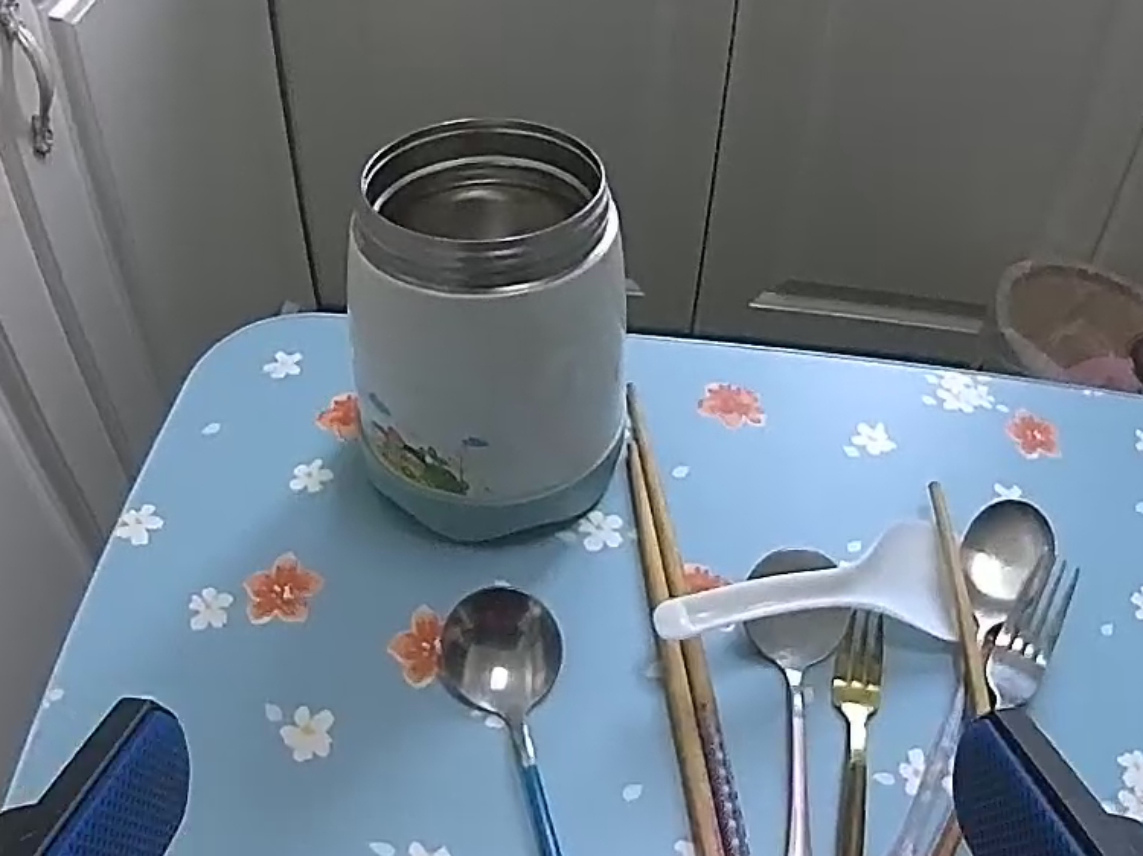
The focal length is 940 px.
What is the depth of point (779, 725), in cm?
30.9
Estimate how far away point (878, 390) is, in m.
0.422
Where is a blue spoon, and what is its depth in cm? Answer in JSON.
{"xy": [500, 649], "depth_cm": 30.4}
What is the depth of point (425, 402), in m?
0.309
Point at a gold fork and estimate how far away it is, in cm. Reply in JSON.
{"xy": [864, 649], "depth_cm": 32.1}
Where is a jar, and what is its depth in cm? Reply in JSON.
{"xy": [483, 284], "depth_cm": 27.8}
